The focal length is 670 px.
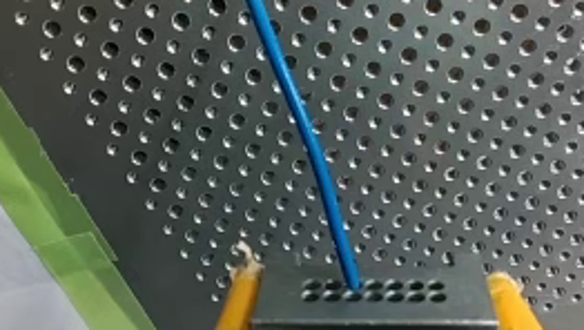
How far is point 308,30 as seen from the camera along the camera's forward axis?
0.35 m

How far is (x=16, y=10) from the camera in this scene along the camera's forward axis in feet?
1.14

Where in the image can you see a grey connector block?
(364, 319)

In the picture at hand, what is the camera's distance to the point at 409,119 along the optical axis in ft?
1.22

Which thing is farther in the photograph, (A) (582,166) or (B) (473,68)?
(A) (582,166)

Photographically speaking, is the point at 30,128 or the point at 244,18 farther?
the point at 30,128

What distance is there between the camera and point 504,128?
37.5 cm

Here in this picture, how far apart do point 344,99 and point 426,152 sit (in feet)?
0.19

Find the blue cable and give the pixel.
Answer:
[288, 81]

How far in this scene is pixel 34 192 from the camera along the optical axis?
0.40 metres

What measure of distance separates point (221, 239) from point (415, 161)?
0.421 ft

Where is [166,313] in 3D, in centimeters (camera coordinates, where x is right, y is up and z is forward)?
(-8.2, -9.8, 45.1)

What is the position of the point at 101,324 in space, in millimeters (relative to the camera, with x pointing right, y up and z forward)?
(-125, -105, 456)

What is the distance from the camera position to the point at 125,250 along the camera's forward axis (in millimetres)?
424

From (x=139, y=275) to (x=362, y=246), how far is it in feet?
0.46

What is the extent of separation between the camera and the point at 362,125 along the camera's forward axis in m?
0.37

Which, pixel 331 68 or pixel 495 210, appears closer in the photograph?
pixel 331 68

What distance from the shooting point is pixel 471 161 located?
384 mm
